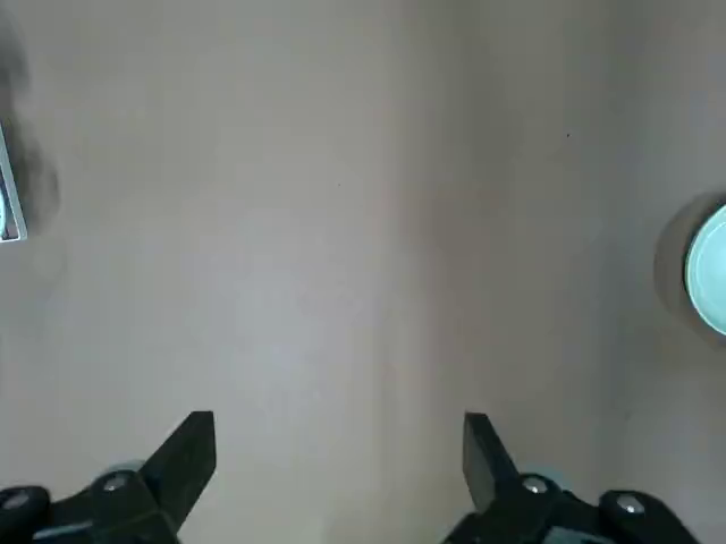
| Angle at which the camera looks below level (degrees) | 83 |
